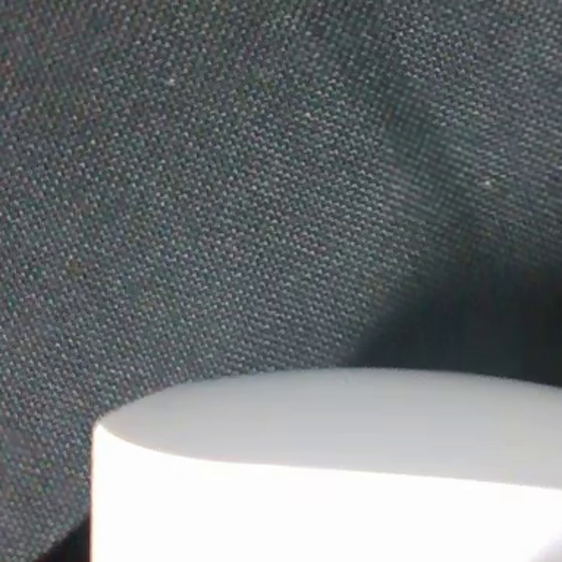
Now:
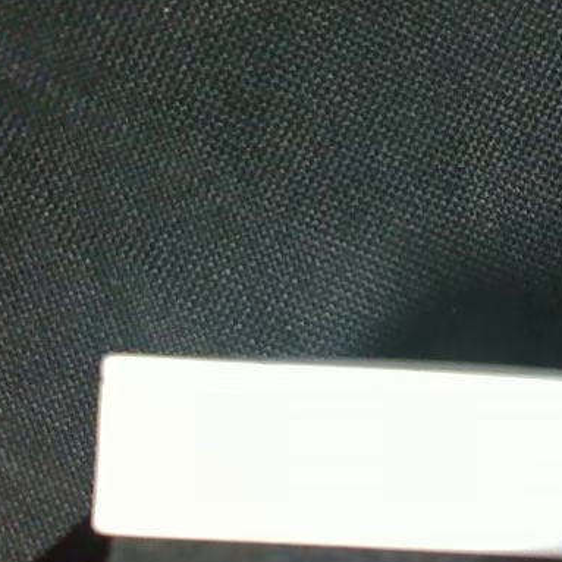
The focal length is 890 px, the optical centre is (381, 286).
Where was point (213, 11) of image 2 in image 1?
out of view
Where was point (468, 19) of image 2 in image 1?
out of view
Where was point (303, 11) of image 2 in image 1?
out of view
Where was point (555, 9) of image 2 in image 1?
out of view
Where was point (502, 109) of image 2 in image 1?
out of view
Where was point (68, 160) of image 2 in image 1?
out of view
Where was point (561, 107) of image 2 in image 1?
out of view
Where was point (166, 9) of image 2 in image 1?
out of view
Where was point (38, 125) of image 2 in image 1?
out of view
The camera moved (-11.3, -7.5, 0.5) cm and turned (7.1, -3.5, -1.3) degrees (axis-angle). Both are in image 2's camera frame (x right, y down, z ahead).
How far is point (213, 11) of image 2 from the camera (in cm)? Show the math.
In image 1: out of view, so can't triangulate
Estimated depth ~ 18.3 cm
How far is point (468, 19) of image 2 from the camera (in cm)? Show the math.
In image 1: out of view, so can't triangulate
Estimated depth ~ 18.9 cm
